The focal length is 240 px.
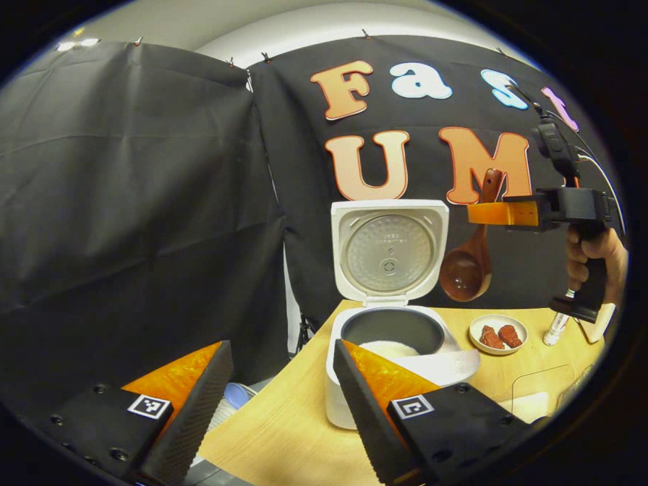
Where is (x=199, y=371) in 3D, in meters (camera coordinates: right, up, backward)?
(-0.059, -0.074, -0.087)

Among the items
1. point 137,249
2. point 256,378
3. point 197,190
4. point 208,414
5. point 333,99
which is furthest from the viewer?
point 256,378

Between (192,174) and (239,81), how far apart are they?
2.583ft

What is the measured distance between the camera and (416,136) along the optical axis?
28.51 inches

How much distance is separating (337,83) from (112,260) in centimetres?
111.4

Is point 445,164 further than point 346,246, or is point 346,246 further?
point 445,164

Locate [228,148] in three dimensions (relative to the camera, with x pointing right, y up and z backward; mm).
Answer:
(-349, 417, -759)

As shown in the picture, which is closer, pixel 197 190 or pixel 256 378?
pixel 197 190

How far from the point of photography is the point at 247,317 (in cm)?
88.5

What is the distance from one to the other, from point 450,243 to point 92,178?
1.091 meters

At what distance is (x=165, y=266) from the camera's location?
52.1cm

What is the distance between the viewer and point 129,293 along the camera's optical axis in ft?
1.347

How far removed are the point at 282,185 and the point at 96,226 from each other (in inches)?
32.48

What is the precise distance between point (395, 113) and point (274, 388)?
1059mm

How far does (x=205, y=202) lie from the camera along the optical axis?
657 mm

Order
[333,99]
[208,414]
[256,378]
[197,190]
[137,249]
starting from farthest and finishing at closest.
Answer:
[256,378] → [333,99] → [197,190] → [137,249] → [208,414]

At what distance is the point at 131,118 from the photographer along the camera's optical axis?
37.8cm

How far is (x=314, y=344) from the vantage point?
23.69 inches

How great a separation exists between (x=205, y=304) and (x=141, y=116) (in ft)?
2.370

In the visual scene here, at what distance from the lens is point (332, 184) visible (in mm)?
971

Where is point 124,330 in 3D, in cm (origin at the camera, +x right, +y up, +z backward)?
(-49.9, -25.6, -38.3)

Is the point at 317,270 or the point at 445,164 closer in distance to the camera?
the point at 445,164

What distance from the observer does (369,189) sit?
0.878 metres
